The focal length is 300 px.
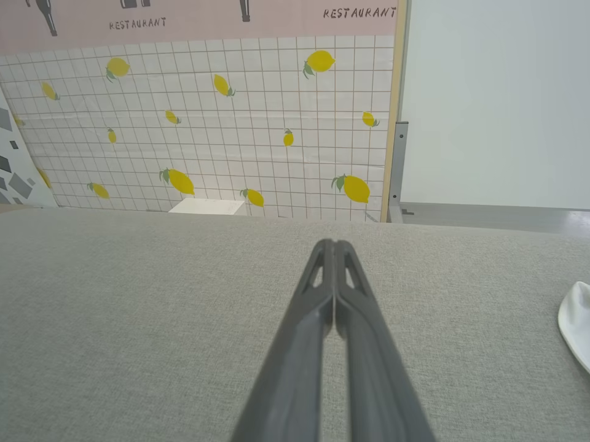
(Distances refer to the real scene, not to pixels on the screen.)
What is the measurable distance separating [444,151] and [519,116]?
236mm

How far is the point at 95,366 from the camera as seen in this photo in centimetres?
25.7

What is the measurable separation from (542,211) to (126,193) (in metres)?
1.48

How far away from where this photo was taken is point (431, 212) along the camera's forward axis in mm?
1076

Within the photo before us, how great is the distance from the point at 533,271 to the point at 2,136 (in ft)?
5.21

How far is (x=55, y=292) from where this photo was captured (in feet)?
1.12

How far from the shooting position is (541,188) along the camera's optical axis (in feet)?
3.08

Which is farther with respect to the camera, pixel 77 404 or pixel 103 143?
pixel 103 143

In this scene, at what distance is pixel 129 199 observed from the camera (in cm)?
115.4

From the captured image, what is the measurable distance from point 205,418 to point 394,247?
0.27 m

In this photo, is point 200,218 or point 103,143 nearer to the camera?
point 200,218

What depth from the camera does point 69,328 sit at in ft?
0.97

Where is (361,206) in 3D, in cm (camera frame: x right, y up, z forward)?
(21.3, 4.5, 94.2)

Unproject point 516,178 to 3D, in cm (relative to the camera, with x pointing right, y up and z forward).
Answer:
(74.1, 14.3, 94.4)

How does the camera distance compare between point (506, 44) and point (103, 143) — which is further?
point (103, 143)

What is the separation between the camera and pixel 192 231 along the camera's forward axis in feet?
1.45

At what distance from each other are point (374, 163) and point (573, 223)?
77.9cm

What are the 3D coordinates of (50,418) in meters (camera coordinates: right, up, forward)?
(-0.175, -0.141, 0.224)

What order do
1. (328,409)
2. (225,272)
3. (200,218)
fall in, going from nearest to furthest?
(328,409) < (225,272) < (200,218)

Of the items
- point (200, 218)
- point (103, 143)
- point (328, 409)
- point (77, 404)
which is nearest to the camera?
point (328, 409)

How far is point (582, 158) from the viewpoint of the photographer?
2.835 ft

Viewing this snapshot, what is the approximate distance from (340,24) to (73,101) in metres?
0.86

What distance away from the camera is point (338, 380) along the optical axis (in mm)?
224
